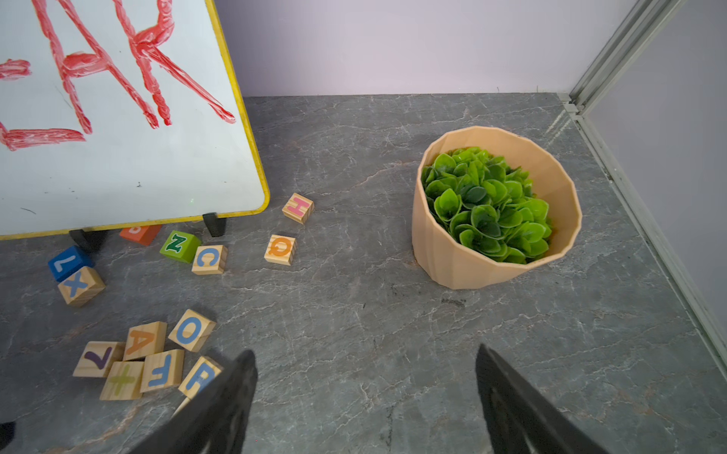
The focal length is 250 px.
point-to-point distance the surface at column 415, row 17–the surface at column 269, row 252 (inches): 15.1
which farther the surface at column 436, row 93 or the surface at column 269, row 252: surface at column 436, row 93
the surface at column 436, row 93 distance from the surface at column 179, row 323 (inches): 20.4
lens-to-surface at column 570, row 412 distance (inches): 9.7
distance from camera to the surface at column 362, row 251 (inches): 12.7
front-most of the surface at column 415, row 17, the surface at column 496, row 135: surface at column 496, row 135
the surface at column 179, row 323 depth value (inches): 10.6
